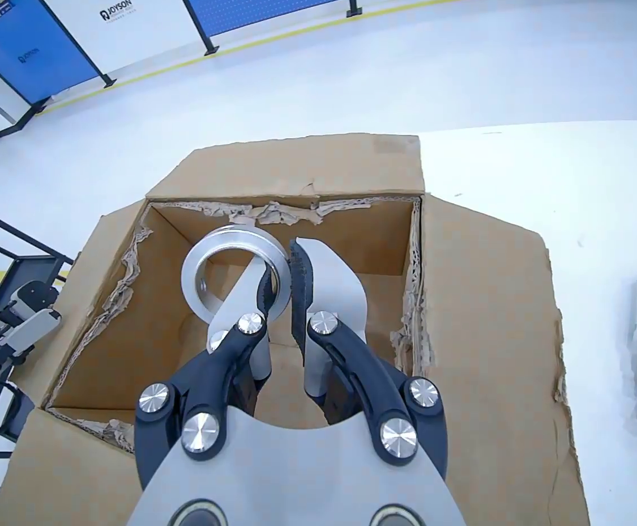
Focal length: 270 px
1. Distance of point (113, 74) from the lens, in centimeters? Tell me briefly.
In this image, the depth of point (113, 74) is roughly 272.3 cm.
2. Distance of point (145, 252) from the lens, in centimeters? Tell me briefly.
In this image, the depth of point (145, 252) is roughly 30.2 cm.
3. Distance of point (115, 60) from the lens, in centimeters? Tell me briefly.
In this image, the depth of point (115, 60) is roughly 257.3 cm.
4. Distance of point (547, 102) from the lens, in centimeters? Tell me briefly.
In this image, the depth of point (547, 102) is roughly 129.0 cm.
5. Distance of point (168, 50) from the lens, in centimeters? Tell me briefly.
In this image, the depth of point (168, 50) is roughly 252.1 cm.
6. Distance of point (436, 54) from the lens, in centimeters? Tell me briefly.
In this image, the depth of point (436, 54) is roughly 167.4 cm.
